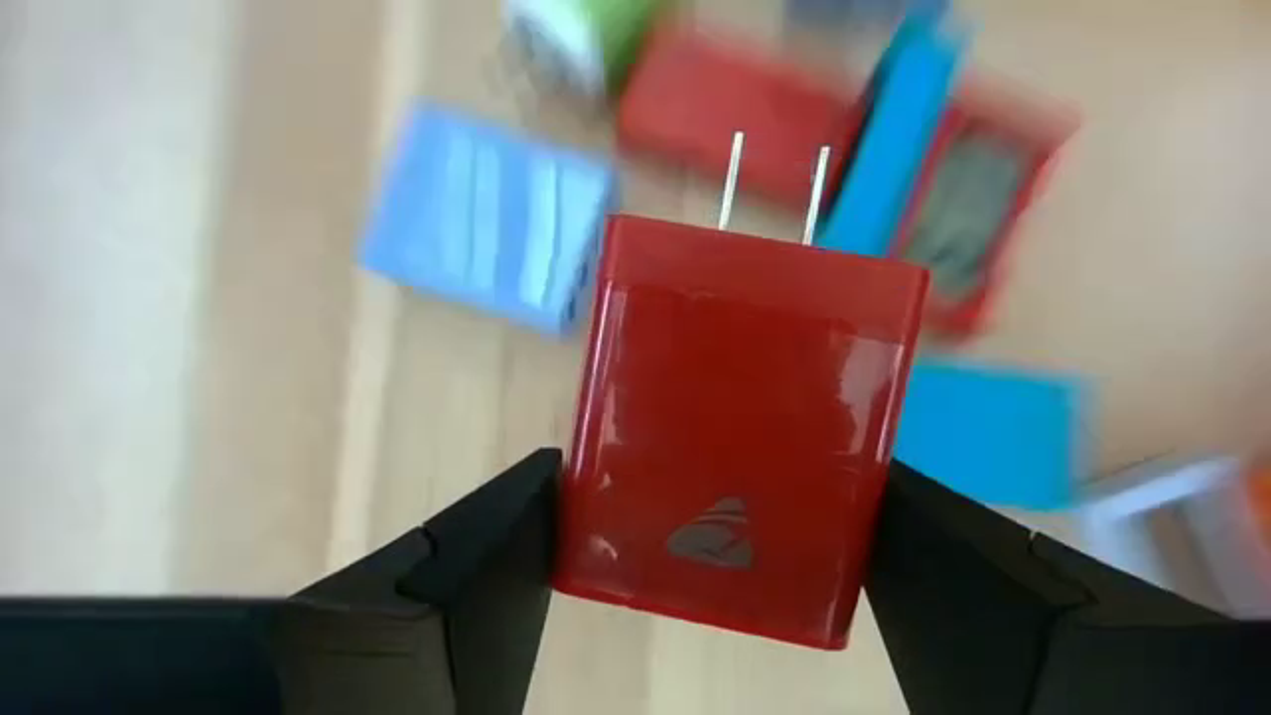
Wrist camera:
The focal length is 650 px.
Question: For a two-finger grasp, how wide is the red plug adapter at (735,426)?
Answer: ~4.4 cm

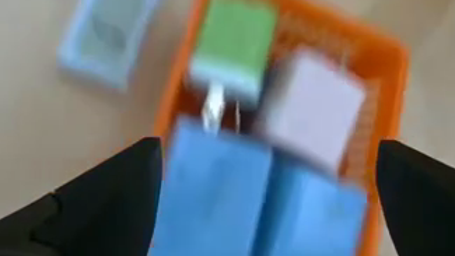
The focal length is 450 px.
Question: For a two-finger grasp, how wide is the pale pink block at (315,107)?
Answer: ~4.4 cm

